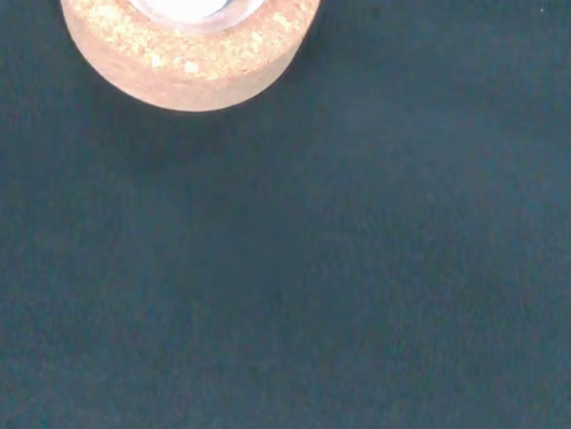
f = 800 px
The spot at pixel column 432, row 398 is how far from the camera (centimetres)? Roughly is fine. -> 25 cm
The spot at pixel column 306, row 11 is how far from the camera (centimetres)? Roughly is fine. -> 24 cm
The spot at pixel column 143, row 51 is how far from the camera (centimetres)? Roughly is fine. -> 22 cm
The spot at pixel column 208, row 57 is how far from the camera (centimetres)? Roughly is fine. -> 23 cm
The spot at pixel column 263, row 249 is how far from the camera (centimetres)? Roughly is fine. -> 25 cm
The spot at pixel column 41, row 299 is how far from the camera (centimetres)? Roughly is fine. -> 23 cm
